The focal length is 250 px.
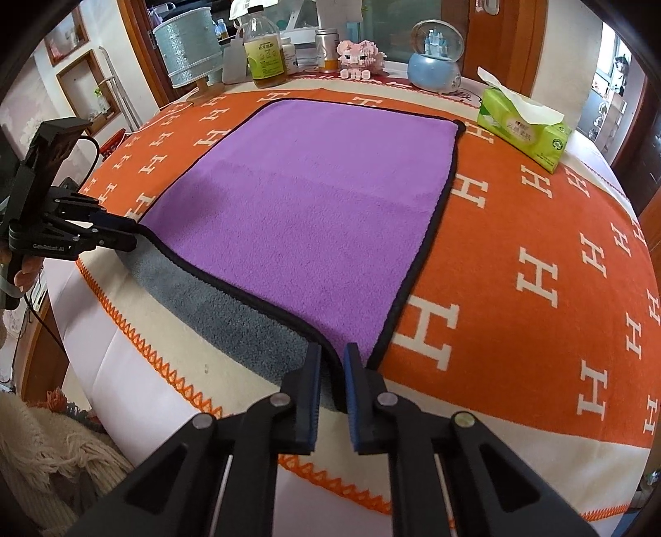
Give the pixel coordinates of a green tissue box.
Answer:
[524, 128]

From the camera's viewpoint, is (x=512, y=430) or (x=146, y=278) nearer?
(x=512, y=430)

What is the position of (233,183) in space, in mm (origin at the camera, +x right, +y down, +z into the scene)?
(-100, -104, 232)

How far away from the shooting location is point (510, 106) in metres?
0.198

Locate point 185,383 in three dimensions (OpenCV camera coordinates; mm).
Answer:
(-103, 71, 147)

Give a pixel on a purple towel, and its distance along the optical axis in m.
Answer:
(313, 207), 0.203 m

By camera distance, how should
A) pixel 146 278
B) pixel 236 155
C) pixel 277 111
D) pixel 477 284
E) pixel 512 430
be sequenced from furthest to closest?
1. pixel 277 111
2. pixel 236 155
3. pixel 146 278
4. pixel 477 284
5. pixel 512 430

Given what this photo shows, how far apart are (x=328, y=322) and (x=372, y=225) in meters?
0.083

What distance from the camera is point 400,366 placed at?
143mm

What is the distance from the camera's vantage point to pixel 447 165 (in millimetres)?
216

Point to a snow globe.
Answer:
(435, 58)

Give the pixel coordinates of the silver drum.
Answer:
(190, 49)

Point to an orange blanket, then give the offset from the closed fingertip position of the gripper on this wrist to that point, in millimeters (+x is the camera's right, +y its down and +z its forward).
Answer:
(537, 256), offset (179, -60, 37)

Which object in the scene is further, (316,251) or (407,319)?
(316,251)

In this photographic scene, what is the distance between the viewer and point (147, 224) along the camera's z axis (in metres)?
0.223

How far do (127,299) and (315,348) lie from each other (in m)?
0.201

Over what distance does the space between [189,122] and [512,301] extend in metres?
0.573

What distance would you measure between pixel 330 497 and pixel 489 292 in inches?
6.78

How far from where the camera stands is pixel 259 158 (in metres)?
0.247

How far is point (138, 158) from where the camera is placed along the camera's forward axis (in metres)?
0.334

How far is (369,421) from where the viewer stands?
0.230ft

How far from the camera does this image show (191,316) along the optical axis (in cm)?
16.5

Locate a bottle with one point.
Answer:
(264, 46)
